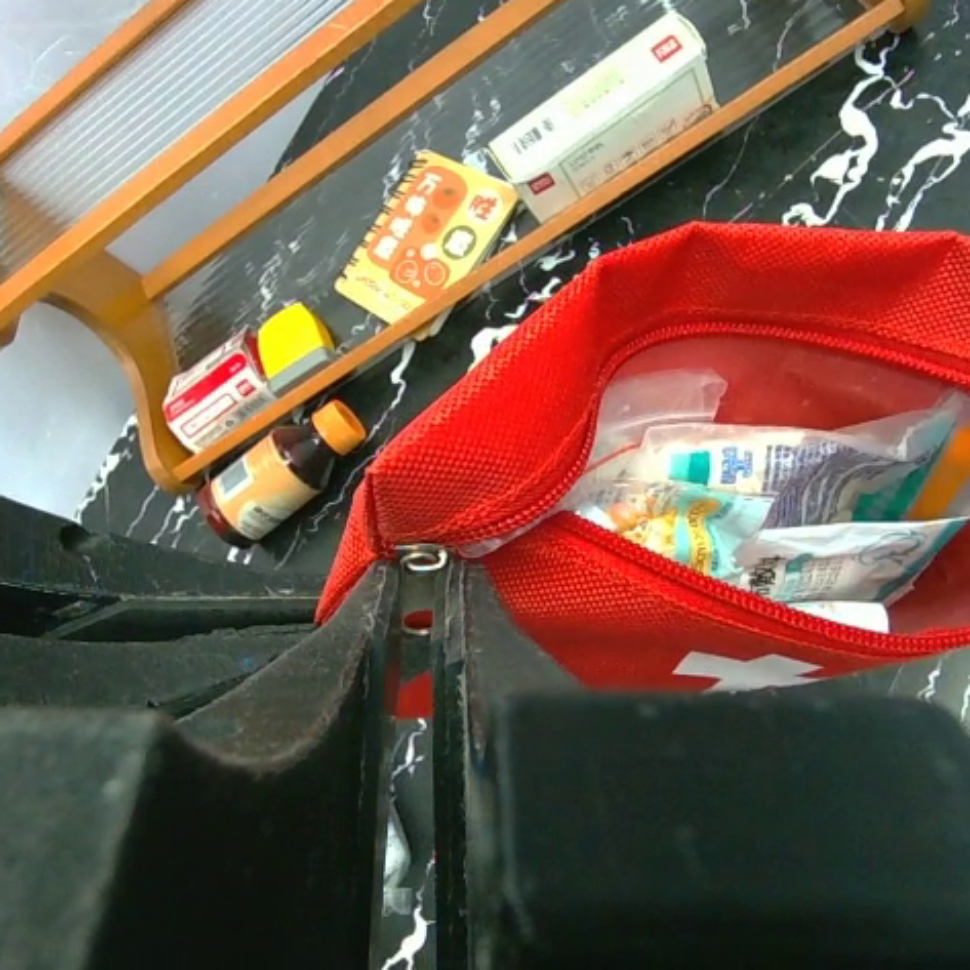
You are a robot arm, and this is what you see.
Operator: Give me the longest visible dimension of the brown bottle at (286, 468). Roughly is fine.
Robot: approx. 10 cm
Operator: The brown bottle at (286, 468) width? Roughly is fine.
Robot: approx. 4 cm
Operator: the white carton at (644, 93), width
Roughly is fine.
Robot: approx. 5 cm
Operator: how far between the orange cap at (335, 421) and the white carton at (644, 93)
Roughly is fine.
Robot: approx. 23 cm
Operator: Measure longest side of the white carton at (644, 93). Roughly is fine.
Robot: approx. 11 cm
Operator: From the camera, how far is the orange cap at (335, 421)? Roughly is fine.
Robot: approx. 45 cm
